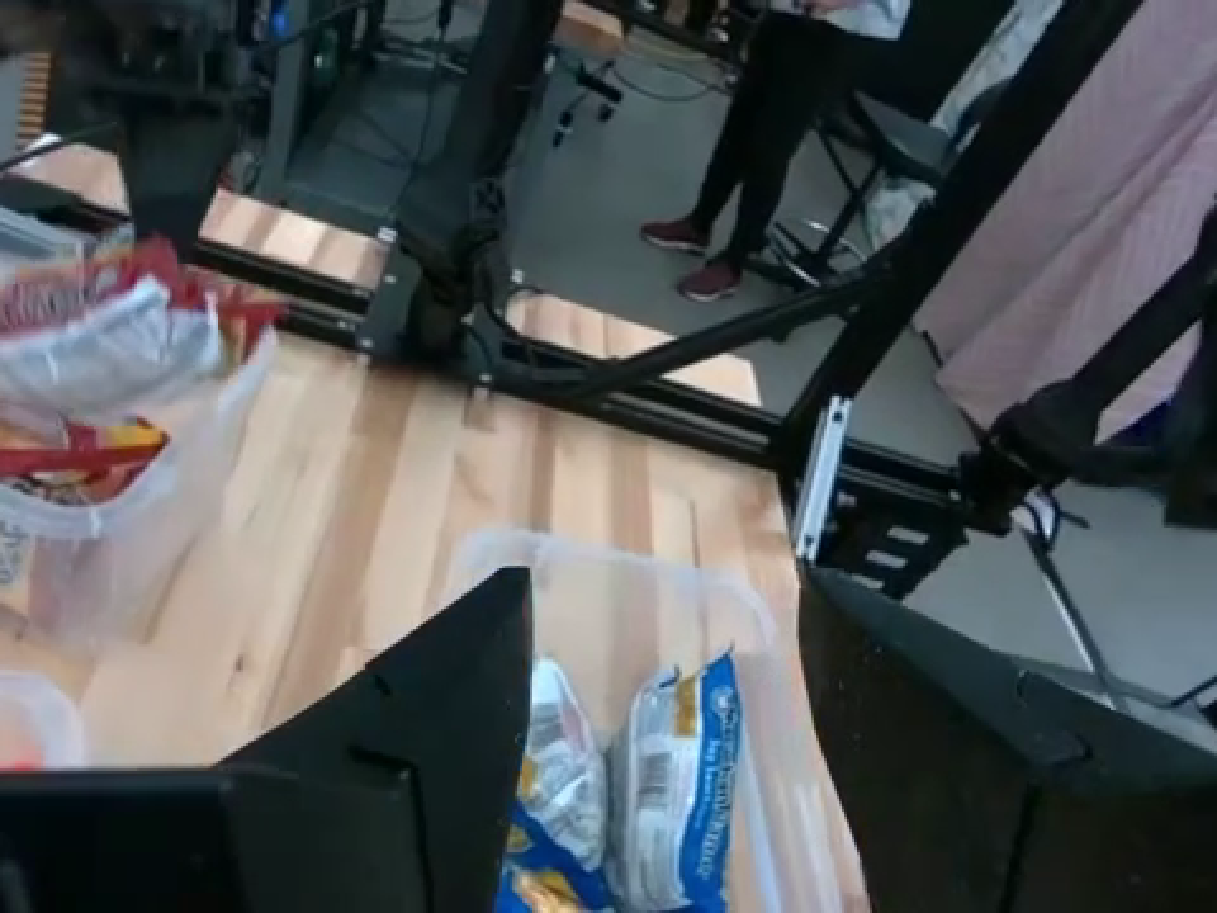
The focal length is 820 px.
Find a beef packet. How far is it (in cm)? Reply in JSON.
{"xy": [675, 749], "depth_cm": 45.2}
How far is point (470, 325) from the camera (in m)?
0.769
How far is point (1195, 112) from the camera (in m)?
2.789
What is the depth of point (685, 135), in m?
3.951
